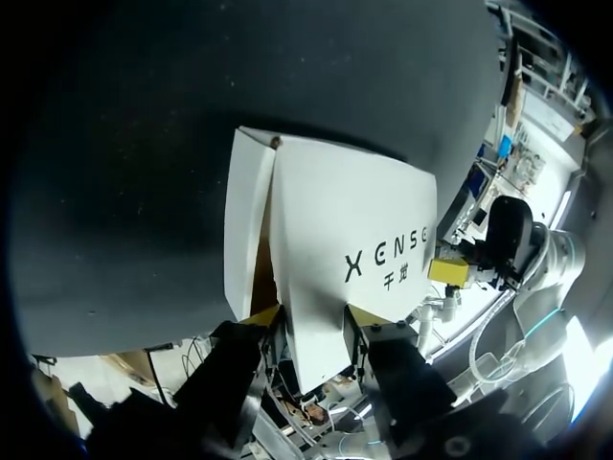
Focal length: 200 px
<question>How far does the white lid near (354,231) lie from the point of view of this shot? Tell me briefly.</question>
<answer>About 113 mm.</answer>
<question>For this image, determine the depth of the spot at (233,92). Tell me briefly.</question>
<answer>Somewhere near 72 mm.</answer>
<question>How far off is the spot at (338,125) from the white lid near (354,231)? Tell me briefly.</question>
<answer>It's about 75 mm.</answer>
